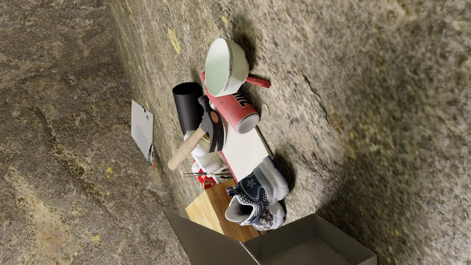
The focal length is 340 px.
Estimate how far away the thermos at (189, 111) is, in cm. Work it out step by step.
Edge pixels: (184, 82), (195, 130)
Real size parallel to the image plane ≈ 15.9 cm
Size in the image = sqrt((195 - 184)^2 + (130 - 82)^2) = 49 px
Distance from the camera = focal length * real size / size in the image = 340 * 15.9 / 49 = 110.3 cm
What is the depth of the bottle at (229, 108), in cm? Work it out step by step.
Edge pixels: (206, 88), (244, 133)
Real size parallel to the image plane ≈ 13.0 cm
Size in the image = sqrt((244 - 206)^2 + (133 - 88)^2) = 59 px
Distance from the camera = focal length * real size / size in the image = 340 * 13.0 / 59 = 74.9 cm
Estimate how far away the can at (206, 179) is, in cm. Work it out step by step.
Edge pixels: (192, 164), (217, 183)
Real size parallel to the image plane ≈ 11.1 cm
Size in the image = sqrt((217 - 192)^2 + (183 - 164)^2) = 31 px
Distance from the camera = focal length * real size / size in the image = 340 * 11.1 / 31 = 121.7 cm
